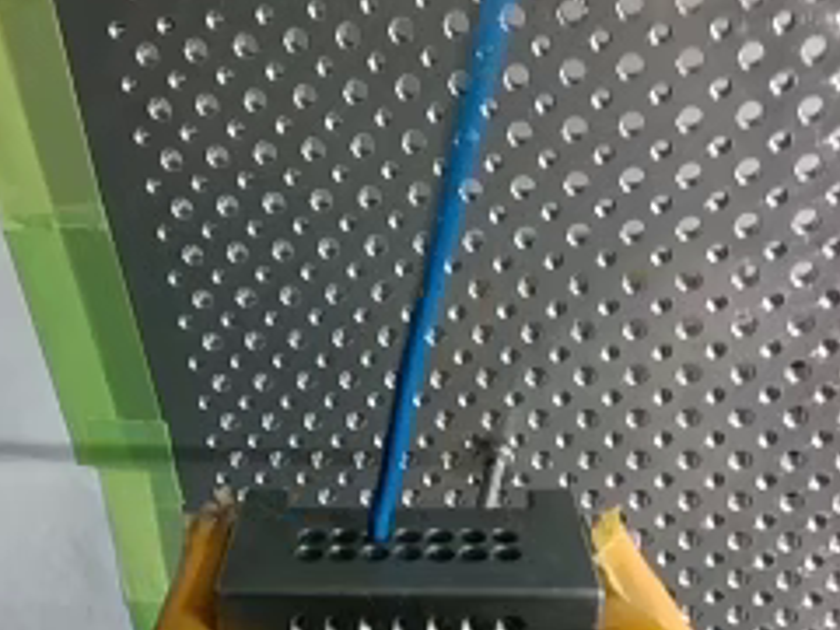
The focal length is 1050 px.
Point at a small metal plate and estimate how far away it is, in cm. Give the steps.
Location: (477, 589)
Edges: (218, 577), (596, 577)
Span in pixels = 596 - 218 = 378 px
Actual span ~ 4.1 cm
Distance from the camera = focal length * actual span / span in pixels = 1050 * 4.1 / 378 = 11.4 cm
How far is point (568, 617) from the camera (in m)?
0.112
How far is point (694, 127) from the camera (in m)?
0.375
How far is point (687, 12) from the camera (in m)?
0.357
